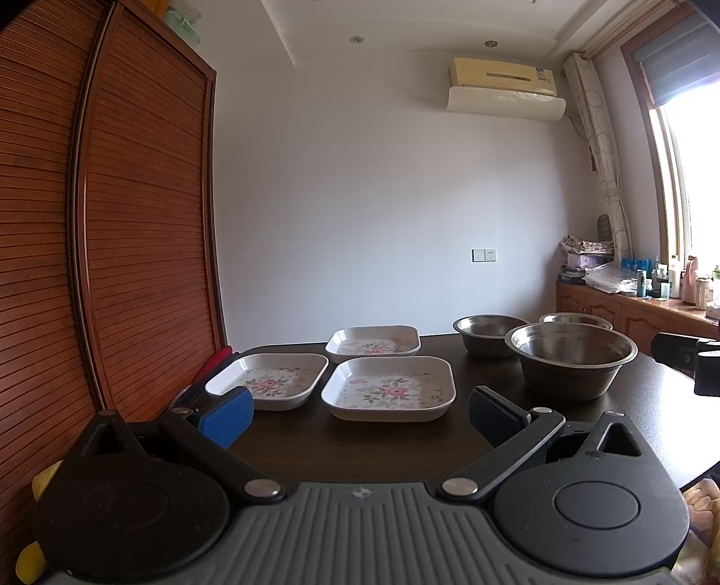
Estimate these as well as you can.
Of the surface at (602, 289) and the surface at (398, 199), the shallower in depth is the surface at (602, 289).
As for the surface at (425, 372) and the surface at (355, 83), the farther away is the surface at (355, 83).
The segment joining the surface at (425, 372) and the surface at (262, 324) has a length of 2.09m.
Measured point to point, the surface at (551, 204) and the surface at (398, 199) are 1.14m apart.
